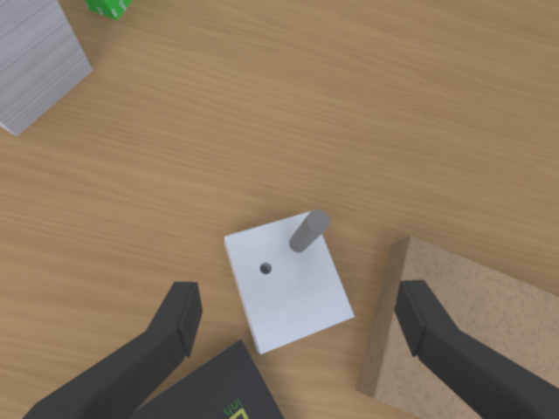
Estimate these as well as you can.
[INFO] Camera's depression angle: 68°
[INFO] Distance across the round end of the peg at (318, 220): 1 centimetre
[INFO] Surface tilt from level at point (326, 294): 0°
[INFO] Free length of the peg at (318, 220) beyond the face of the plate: 4 centimetres
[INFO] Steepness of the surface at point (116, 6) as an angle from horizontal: 70°
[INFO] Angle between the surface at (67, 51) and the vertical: 0°
